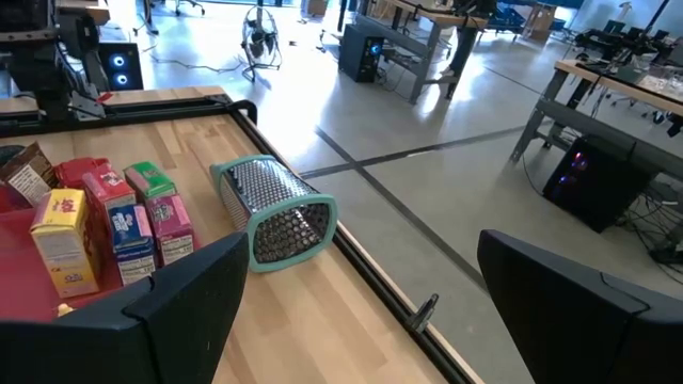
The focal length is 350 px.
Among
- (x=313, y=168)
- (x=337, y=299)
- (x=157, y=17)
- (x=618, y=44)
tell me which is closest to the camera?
(x=337, y=299)

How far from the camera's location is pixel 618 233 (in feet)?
7.855

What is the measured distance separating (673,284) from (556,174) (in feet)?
2.999

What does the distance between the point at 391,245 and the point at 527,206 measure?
1.212m

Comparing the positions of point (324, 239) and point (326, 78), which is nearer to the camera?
point (324, 239)

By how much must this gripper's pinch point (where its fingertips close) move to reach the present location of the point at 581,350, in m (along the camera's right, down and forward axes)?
(0.039, 0.014, -0.039)

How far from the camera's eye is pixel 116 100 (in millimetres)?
828

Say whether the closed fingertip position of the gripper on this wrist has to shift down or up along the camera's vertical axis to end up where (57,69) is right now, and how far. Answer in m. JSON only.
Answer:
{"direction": "up", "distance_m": 0.242}

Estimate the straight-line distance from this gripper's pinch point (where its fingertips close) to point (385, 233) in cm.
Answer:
186.5

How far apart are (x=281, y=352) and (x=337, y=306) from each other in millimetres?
107

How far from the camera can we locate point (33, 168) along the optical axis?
19.00 inches

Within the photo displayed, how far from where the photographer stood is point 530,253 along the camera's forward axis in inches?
3.41

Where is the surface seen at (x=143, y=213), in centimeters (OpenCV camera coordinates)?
(-23.8, 2.9, 41.9)

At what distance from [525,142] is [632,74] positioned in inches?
30.96

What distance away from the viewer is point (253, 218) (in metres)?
0.471

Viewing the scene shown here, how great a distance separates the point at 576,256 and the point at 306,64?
3066mm

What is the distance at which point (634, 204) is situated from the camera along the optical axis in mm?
2551

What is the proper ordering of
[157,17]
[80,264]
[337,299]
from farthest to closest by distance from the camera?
[157,17] → [337,299] → [80,264]

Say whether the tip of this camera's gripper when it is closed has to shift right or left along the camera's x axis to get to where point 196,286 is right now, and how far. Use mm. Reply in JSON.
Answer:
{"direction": "left", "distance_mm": 41}

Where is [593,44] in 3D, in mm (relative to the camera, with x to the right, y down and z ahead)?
(1916, -1096, 2584)

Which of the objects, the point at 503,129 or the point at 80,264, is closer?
the point at 80,264

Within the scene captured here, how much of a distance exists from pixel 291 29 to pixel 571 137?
3555 mm

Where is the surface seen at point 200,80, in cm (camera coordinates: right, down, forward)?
(-120.5, -94.1, 297.8)

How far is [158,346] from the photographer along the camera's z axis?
2.43 inches

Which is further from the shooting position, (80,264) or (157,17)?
(157,17)

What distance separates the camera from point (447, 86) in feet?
12.877

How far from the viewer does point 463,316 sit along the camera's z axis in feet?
5.244
